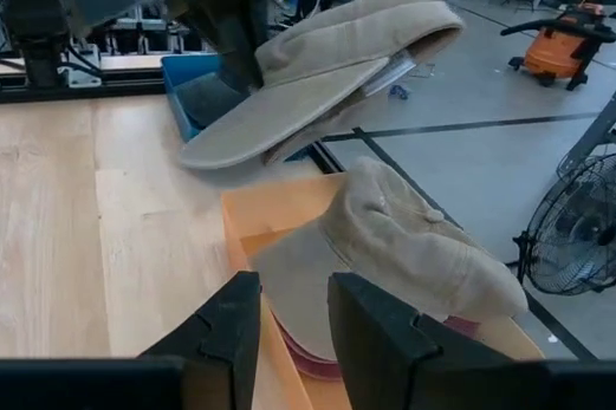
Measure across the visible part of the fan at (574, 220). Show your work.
Real span ≈ 49.9 cm
Edge pixels: (574, 171), (574, 294)
Span in the image = 294 - 171 = 123 px
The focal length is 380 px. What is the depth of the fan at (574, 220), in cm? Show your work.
Depth = focal length × real span / span in the image = 380 × 49.9 / 123 = 154.2 cm
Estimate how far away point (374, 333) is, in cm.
7.4
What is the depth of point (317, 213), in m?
0.448
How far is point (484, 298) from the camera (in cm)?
28.6
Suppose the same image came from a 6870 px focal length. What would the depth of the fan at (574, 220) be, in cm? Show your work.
Depth = focal length × real span / span in the image = 6870 × 49.9 / 123 = 2787.1 cm
